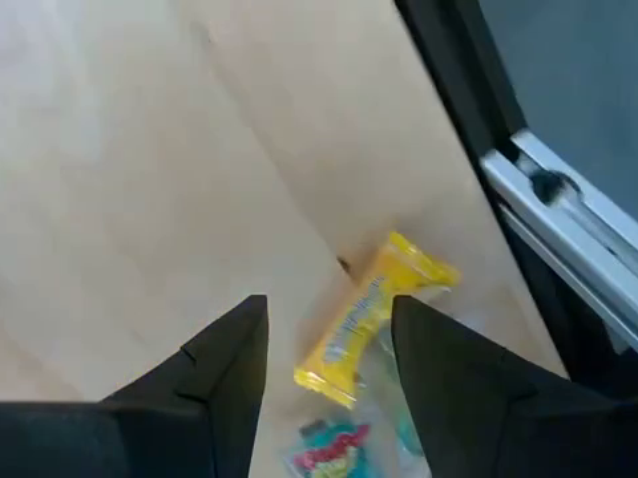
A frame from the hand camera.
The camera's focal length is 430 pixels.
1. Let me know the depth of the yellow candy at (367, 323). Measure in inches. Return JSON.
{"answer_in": 6}
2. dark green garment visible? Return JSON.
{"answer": false}
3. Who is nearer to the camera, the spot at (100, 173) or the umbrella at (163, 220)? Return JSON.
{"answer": null}
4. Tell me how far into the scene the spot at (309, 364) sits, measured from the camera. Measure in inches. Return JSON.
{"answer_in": 6}
